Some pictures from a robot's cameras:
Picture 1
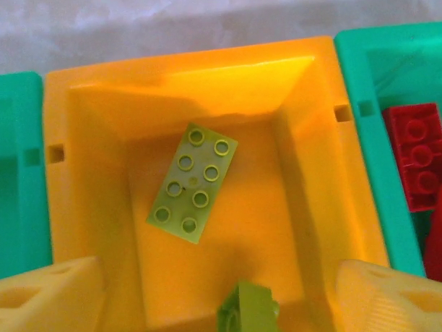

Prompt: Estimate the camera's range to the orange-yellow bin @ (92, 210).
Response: Around 0.115 m.

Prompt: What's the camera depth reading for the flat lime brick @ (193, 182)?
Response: Around 0.162 m.

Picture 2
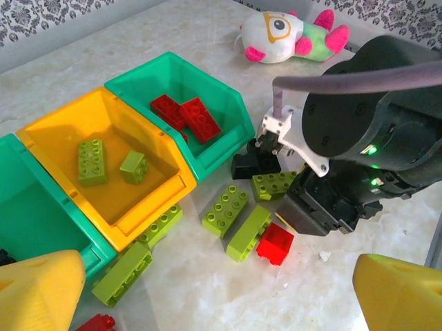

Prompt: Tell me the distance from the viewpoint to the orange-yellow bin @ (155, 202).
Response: Around 0.310 m.

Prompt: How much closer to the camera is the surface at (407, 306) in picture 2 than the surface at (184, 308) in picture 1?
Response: 0.100 m.

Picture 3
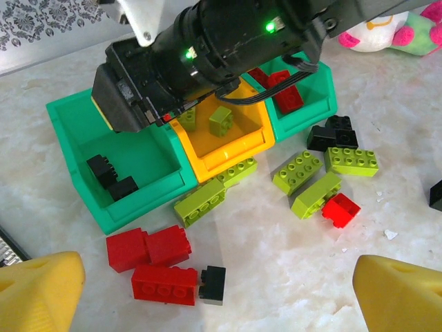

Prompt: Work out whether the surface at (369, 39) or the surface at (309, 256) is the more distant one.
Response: The surface at (369, 39).

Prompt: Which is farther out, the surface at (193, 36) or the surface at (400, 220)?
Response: The surface at (400, 220).

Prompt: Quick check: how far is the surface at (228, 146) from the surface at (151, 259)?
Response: Around 0.160 m.

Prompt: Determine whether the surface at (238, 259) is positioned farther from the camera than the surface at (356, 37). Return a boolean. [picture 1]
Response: True

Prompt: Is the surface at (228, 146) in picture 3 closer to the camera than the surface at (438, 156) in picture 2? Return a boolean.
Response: False

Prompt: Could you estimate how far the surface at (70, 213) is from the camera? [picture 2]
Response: Around 0.255 m.

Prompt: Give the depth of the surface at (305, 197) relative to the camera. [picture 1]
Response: Around 0.155 m.

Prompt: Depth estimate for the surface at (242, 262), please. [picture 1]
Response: Around 0.176 m.

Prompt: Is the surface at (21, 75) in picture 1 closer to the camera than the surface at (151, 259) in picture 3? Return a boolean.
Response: True

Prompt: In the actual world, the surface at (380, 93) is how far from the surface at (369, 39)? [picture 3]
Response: Around 0.107 m.

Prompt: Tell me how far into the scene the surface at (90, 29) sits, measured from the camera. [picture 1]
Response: Around 0.197 m.

